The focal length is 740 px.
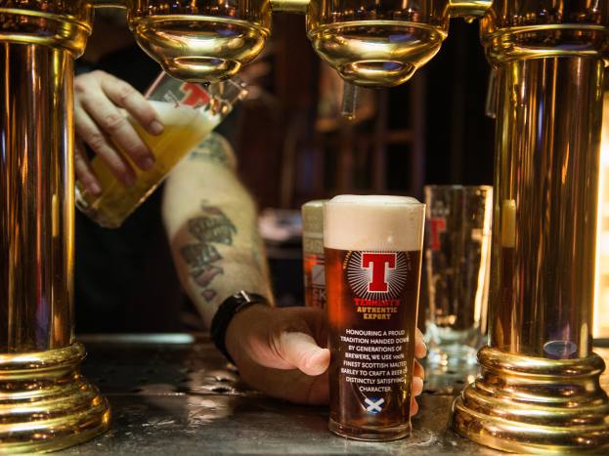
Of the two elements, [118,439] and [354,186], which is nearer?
[118,439]

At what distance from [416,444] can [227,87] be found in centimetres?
65

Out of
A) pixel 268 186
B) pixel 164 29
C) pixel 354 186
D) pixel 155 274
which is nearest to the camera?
pixel 164 29

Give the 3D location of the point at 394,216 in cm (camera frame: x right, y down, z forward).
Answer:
(8, -1, 70)

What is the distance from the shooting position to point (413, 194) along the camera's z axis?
15.5 ft

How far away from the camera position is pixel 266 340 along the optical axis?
2.98 ft

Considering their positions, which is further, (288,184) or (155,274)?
(288,184)

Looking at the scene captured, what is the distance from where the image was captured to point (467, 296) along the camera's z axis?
119 centimetres

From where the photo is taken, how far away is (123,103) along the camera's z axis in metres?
1.03

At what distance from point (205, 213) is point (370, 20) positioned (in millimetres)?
959

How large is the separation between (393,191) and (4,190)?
438 cm

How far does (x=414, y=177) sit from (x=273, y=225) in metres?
1.18

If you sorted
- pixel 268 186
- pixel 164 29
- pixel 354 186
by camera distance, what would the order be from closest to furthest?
pixel 164 29 < pixel 354 186 < pixel 268 186

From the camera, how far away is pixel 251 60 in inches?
29.6

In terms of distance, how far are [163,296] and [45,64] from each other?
148 cm

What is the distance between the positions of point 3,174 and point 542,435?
1.83 ft

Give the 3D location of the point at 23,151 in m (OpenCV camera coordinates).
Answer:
(-0.26, -0.07, 0.70)

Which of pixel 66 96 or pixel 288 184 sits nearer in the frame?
pixel 66 96

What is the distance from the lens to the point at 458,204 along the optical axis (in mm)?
1175

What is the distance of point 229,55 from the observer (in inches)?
28.2

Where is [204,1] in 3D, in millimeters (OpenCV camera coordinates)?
(-91, -207, 677)

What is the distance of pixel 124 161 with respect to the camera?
1.10 meters

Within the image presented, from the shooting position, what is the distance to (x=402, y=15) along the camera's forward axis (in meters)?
0.68
